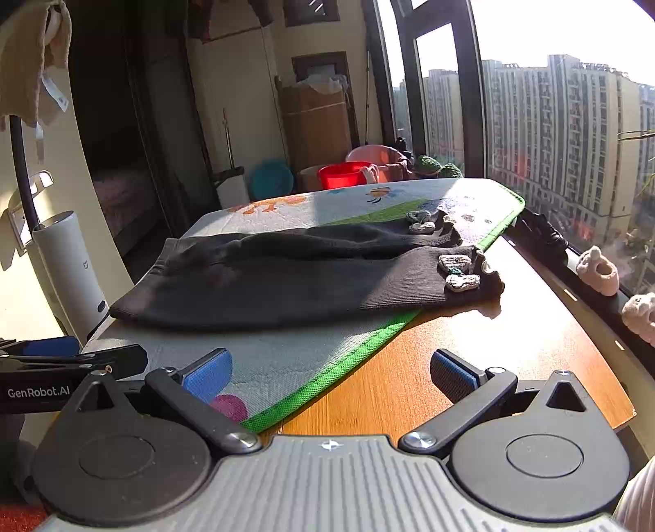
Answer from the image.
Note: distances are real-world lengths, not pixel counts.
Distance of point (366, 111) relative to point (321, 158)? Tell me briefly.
That's roughly 0.604m.
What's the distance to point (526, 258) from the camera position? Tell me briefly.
That's 0.854m.
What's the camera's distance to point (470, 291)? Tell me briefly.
The camera is 0.265m from point (470, 291).
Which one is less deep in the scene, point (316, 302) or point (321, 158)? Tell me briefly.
The nearer one is point (316, 302).
